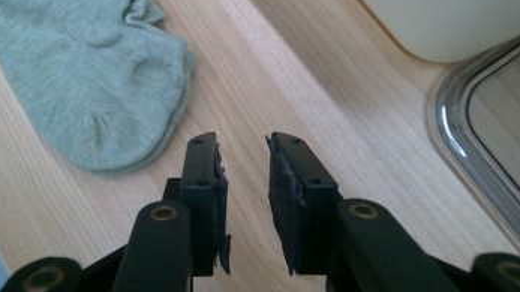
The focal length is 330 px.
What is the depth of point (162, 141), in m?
0.160
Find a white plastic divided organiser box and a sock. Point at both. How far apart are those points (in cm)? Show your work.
White plastic divided organiser box: pixel (451, 3), depth ≈ 12.0 cm
Sock: pixel (96, 68), depth ≈ 16.7 cm
Offset across the image ≈ 15.0 cm
Depth offset = 16.7 - 12.0 = 4.7 cm
Distance = sqrt(offset across the image^2 + depth offset^2) = sqrt(15.0^2 + 4.7^2) = 15.7 cm
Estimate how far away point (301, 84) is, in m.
0.162
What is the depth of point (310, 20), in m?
0.166
